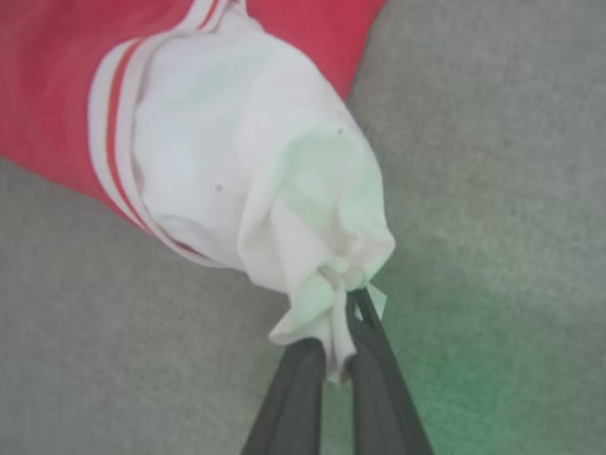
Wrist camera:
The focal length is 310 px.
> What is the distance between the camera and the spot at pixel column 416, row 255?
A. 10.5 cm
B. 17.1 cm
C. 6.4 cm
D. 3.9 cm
A
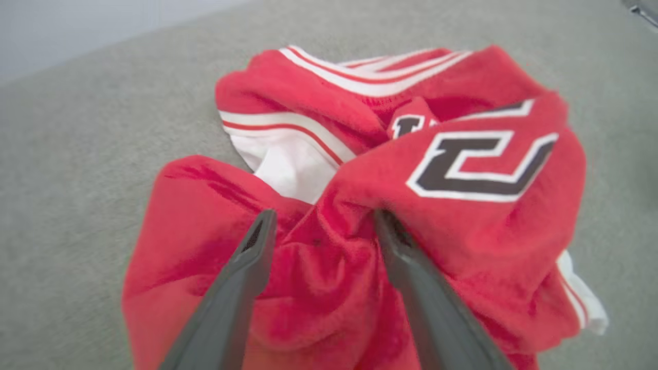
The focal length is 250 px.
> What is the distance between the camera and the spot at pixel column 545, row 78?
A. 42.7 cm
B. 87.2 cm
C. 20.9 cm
C
